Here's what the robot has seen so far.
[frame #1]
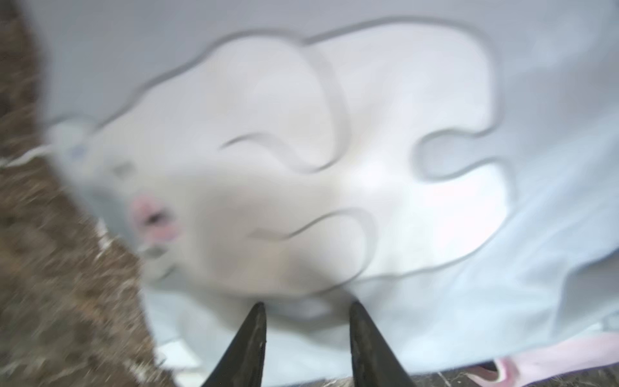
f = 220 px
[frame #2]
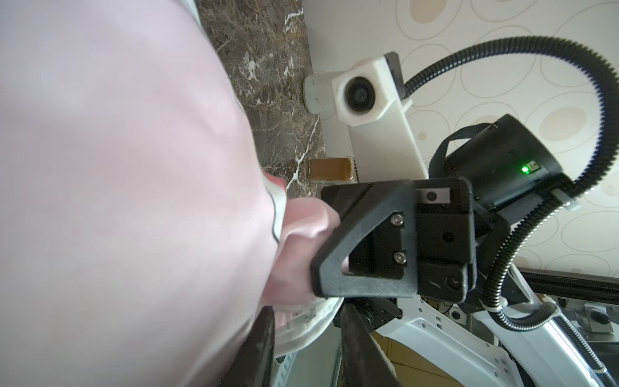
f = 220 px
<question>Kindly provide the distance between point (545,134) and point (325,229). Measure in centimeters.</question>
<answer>53.7 centimeters</answer>
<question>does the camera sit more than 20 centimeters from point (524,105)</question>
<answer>yep</answer>
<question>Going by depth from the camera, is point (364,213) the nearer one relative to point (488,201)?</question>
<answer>yep</answer>
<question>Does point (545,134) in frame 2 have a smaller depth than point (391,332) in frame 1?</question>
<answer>nope</answer>
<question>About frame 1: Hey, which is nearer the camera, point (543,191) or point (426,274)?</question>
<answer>point (543,191)</answer>
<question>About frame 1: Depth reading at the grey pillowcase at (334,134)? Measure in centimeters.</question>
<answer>8.4 centimeters</answer>
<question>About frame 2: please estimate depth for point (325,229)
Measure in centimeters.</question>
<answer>10.9 centimeters</answer>
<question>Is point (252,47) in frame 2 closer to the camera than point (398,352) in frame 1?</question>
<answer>nope</answer>
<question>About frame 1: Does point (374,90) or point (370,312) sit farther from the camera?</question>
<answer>point (370,312)</answer>
